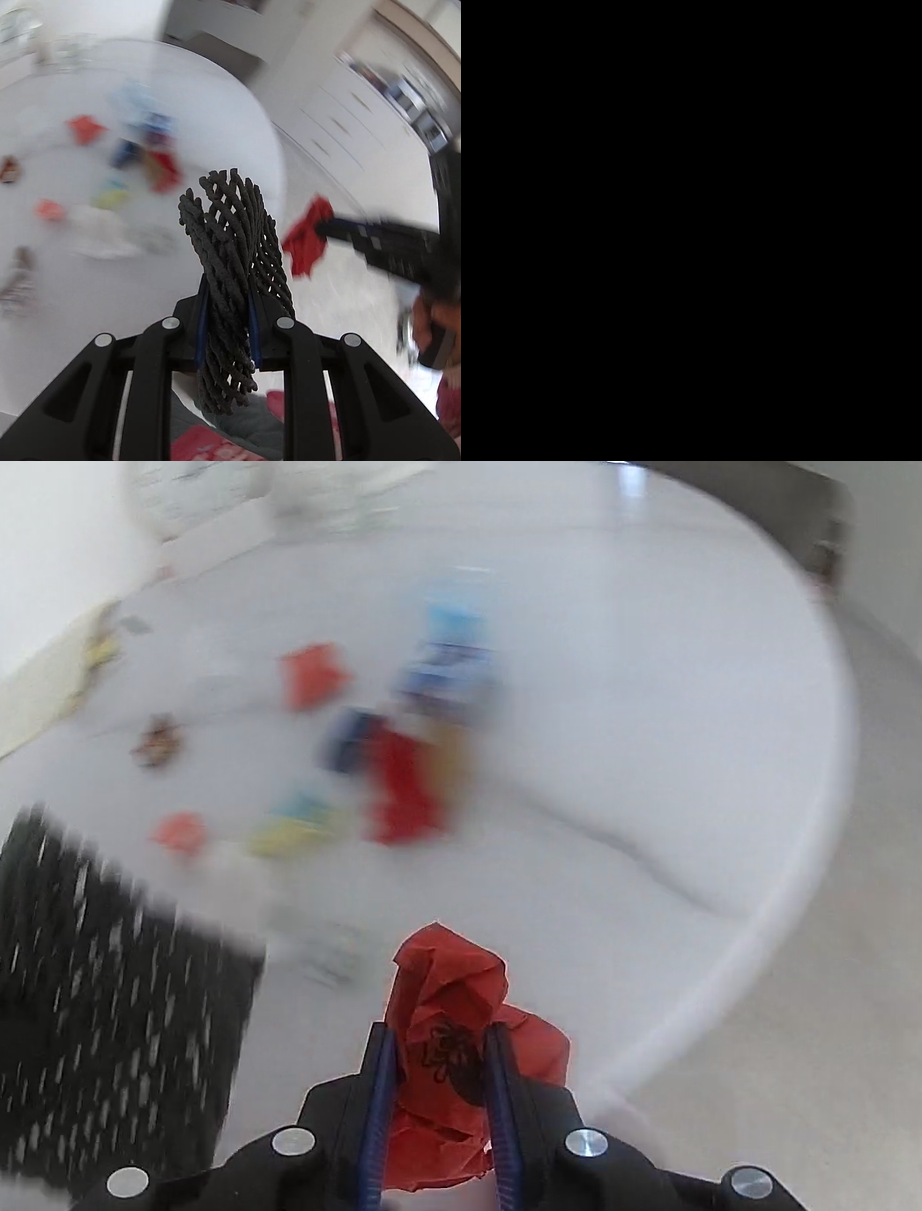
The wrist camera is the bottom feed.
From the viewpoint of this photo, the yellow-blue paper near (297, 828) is 14 inches away.
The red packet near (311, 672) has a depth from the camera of 18 inches.
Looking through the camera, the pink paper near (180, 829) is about 15 inches away.
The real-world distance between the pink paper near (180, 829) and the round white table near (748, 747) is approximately 17 inches.
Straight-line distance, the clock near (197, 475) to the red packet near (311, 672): 25 inches.
